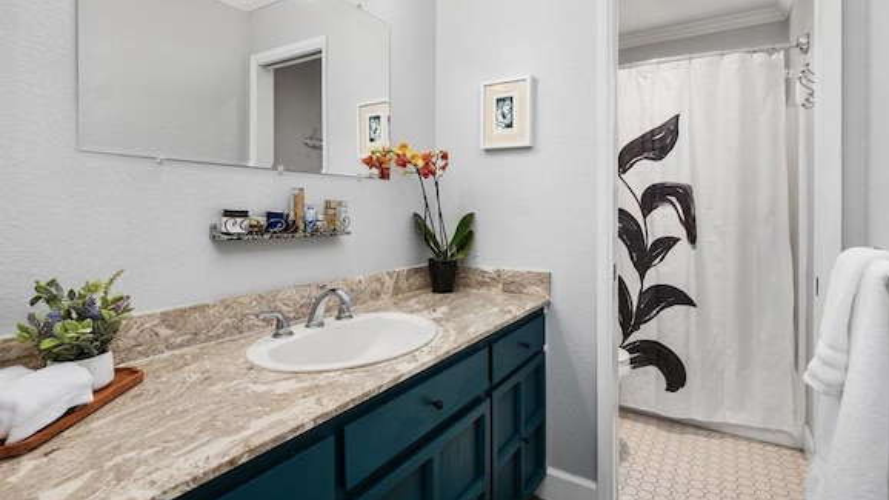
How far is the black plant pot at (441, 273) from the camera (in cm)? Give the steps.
Endpoints: (443, 259), (443, 293)
Physical size ≈ 14.3 cm
Size in the image = 293 - 259 = 34 px
Focal length ≈ 450 px
Distance from the camera = focal length × physical size / size in the image = 450 × 14.3 / 34 = 189.3 cm
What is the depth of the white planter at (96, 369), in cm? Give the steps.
Endpoints: (76, 363), (112, 351)
Physical size ≈ 7.2 cm
Size in the image = √((112 - 76)² + (363 - 351)²) = 38 px
Distance from the camera = focal length × physical size / size in the image = 450 × 7.2 / 38 = 85.3 cm
